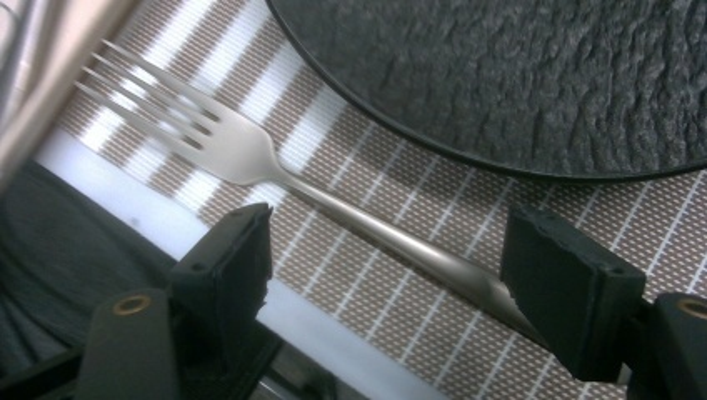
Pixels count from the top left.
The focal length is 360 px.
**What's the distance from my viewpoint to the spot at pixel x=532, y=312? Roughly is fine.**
Close to 3 inches.

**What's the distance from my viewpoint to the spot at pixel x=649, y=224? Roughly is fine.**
Close to 5 inches.

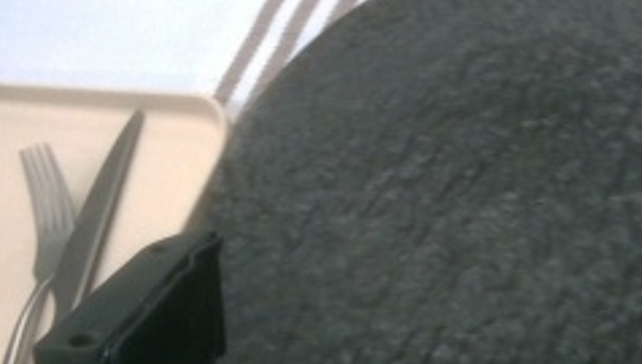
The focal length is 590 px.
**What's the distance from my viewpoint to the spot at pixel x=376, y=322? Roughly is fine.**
Close to 7 inches.

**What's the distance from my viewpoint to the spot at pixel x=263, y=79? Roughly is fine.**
Close to 11 inches.

